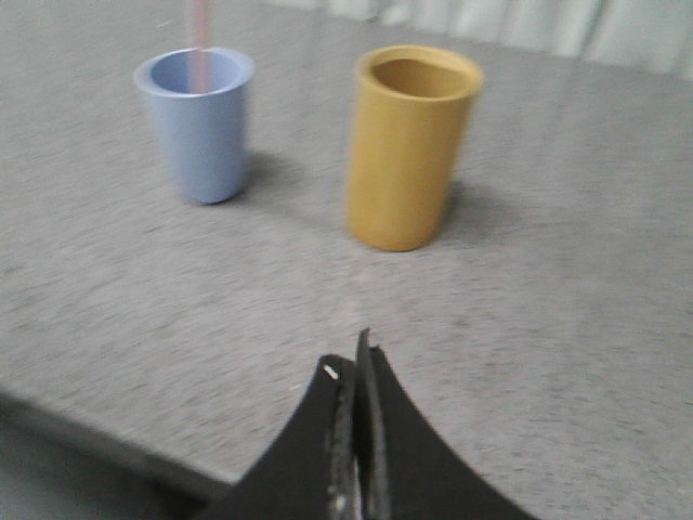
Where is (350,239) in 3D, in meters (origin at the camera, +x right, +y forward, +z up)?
(0.006, 0.428, 0.006)

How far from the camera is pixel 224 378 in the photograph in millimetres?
330

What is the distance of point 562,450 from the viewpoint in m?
0.304

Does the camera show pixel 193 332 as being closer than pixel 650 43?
Yes

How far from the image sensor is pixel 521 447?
0.998ft

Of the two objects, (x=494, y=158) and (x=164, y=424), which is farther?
(x=494, y=158)

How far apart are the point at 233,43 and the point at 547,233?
18.59 inches

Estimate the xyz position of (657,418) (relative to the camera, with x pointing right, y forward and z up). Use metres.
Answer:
(0.188, 0.321, -0.102)

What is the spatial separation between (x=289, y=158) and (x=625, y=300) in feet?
1.010

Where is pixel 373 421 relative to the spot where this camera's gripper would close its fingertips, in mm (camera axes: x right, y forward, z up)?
(2, -32, 4)

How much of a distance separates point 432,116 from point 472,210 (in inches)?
5.77

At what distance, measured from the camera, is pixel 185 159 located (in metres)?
0.414

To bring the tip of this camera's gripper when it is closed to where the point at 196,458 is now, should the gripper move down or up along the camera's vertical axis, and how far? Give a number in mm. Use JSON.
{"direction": "down", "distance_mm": 83}

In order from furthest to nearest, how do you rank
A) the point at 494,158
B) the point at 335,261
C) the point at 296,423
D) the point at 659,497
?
the point at 494,158
the point at 335,261
the point at 659,497
the point at 296,423

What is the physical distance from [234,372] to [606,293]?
0.273 metres

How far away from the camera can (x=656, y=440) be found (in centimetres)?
31.1

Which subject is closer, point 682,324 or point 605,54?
point 682,324

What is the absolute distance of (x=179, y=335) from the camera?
35.3 cm

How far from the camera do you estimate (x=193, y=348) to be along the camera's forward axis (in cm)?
34.6

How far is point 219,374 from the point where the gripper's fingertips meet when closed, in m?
0.235

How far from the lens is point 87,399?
31.7 centimetres

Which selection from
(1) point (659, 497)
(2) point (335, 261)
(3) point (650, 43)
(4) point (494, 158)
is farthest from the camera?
(3) point (650, 43)

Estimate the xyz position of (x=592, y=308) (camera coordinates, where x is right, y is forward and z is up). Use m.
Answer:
(0.179, 0.384, -0.043)

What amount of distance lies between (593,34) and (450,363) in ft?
1.758

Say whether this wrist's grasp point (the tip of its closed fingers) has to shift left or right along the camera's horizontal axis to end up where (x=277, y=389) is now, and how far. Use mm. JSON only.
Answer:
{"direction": "left", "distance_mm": 43}

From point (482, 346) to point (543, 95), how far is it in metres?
0.383

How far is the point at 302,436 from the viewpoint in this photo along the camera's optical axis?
0.266 ft
